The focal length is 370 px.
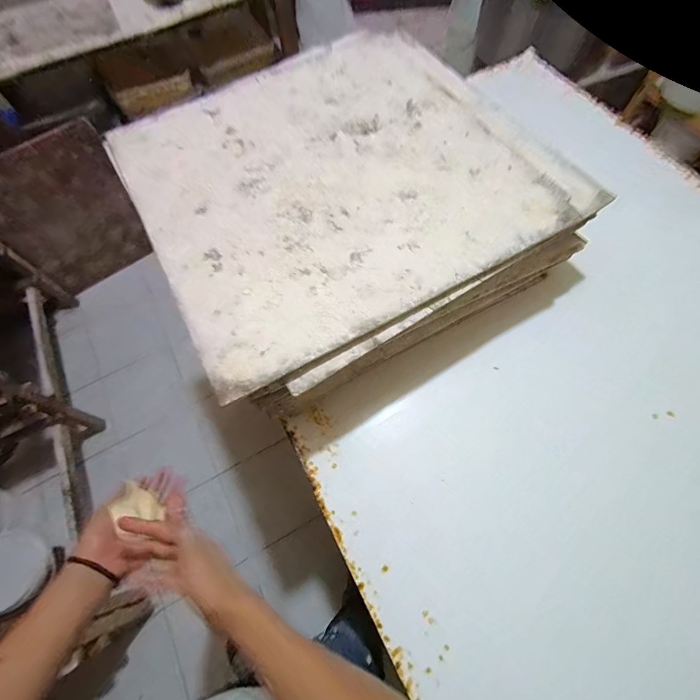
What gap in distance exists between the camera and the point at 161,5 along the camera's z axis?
1.268 metres

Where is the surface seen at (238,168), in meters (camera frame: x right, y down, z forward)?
(-0.188, -0.307, 0.626)

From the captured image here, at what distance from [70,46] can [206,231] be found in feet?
3.956

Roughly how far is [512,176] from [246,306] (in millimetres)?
466

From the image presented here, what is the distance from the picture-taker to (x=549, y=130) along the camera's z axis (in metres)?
0.749

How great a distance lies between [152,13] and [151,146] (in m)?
1.046

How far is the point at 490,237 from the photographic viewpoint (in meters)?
0.542

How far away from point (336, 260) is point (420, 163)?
237mm

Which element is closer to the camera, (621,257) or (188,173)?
(188,173)

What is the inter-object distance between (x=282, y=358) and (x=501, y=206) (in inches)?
15.85

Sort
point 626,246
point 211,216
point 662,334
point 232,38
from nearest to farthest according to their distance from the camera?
1. point 211,216
2. point 662,334
3. point 626,246
4. point 232,38

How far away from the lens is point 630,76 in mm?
1834

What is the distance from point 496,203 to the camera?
570 mm

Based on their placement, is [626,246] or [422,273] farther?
[626,246]

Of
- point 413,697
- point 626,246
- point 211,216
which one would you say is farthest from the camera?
point 626,246

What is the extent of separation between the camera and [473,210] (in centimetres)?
56.5

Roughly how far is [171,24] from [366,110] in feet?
3.796

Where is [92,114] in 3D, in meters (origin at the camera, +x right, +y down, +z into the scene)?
(-0.959, -0.877, 1.379)

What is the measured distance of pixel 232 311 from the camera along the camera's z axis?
1.669 feet

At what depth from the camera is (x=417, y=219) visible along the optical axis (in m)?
0.564

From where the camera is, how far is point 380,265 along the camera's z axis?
1.742 ft

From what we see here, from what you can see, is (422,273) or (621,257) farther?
(621,257)

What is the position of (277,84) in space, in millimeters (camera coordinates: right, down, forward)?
(-139, -509, 710)
